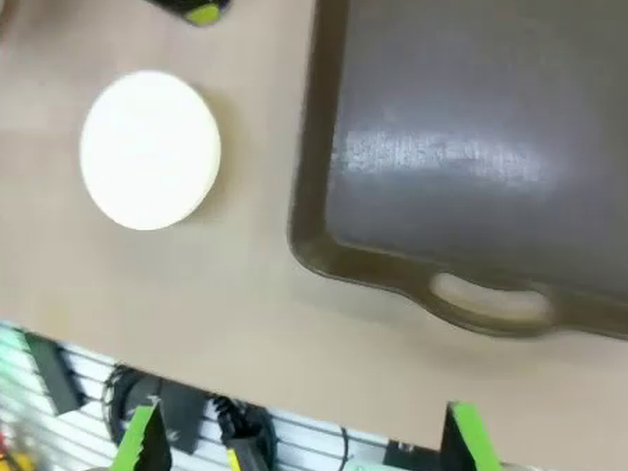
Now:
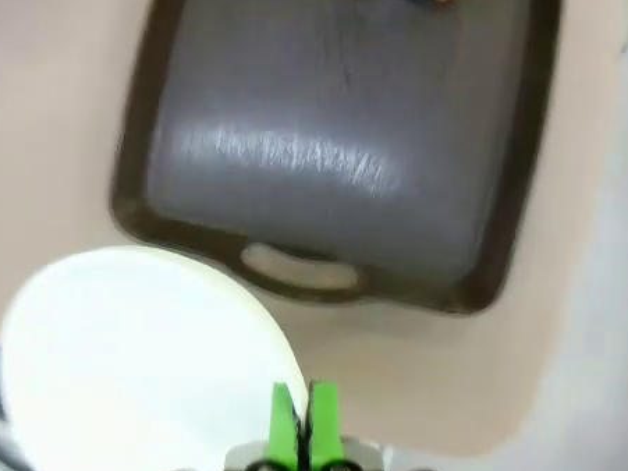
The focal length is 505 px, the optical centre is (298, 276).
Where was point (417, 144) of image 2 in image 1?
[603, 162]
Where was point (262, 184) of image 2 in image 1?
[449, 210]
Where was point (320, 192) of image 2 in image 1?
[509, 217]
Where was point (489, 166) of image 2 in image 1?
out of view
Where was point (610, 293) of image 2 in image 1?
out of view
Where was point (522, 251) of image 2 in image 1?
out of view
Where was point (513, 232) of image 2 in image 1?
out of view
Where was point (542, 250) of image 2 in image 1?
out of view
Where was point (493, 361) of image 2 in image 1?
out of view
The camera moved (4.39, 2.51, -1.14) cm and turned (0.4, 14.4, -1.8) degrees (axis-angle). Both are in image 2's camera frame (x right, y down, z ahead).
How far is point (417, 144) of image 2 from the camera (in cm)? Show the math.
Same point in image 1: (603, 162)
Lens distortion: too large to triangulate
Estimated depth ≈ 34.8 cm
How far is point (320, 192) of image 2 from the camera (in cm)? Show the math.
Same point in image 1: (509, 217)
Lens distortion: too large to triangulate
Estimated depth ≈ 35.9 cm
